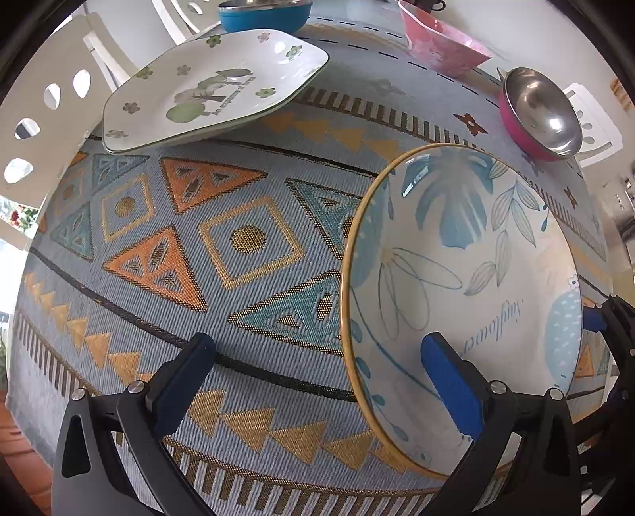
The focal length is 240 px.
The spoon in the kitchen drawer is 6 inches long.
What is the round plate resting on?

A patterned tablecloth

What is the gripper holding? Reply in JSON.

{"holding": null}

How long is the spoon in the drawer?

The spoon in the drawer is 6 inches long.

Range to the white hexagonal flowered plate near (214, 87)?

15.7 cm.

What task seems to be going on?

The gripper seems to be handling or arranging dishes on a table.

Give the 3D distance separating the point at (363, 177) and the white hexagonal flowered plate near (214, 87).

15.4 cm.

